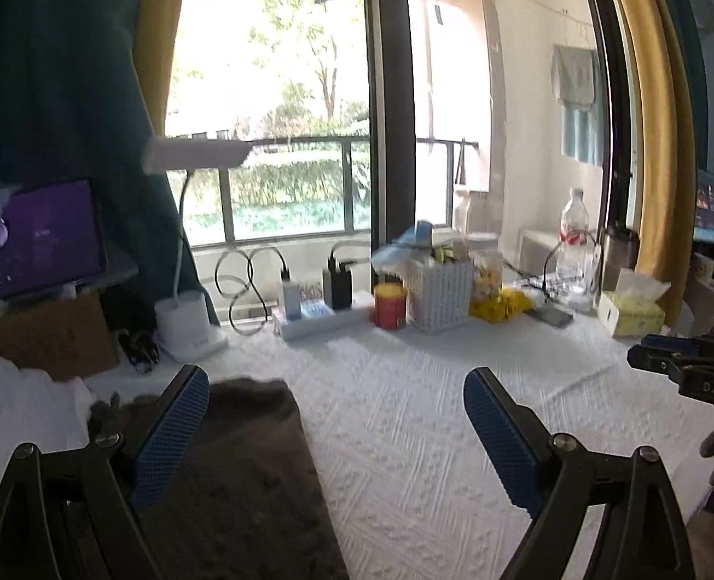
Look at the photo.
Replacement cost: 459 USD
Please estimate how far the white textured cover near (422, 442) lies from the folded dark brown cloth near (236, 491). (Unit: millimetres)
196
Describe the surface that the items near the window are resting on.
They are resting on a flat surface covered with a white textured cloth.
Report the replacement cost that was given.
The replacement cost is 459 USD.
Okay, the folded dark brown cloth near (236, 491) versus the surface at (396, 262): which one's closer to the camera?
folded dark brown cloth near (236, 491)
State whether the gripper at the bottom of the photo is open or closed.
It is open.
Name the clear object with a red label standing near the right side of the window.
It is a plastic bottle.
